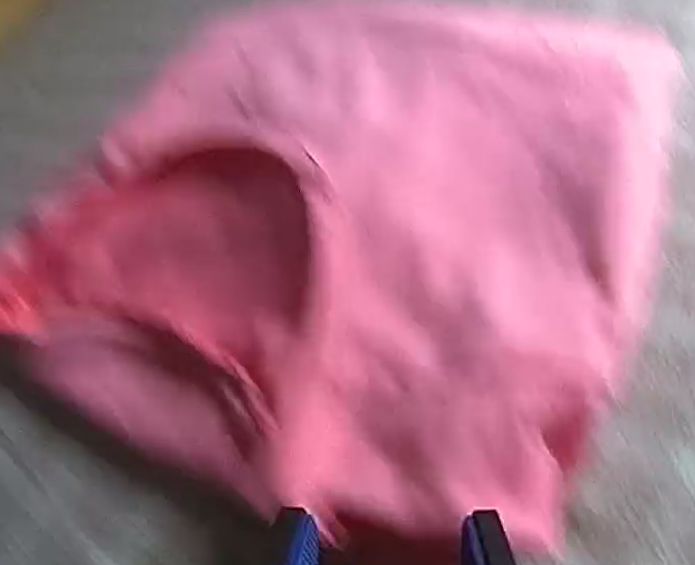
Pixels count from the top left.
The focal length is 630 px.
What's the distance from my viewpoint to pixel (673, 530), in mm? Reply in plain English.
Answer: Estimated at 145mm.
Is the camera closer to pixel (44, 519) than to pixel (660, 440)?
Answer: nope
How far from the camera would you say pixel (218, 509) is, in mm? Reply in plain English.
Answer: About 195mm from the camera.
So how far away from us is pixel (660, 521) in this picture, in mm? Reply in plain English.
Answer: Its depth is about 148mm.
Determine whether pixel (386, 513) is located at a distance greater than 80mm from the camera.
Answer: yep
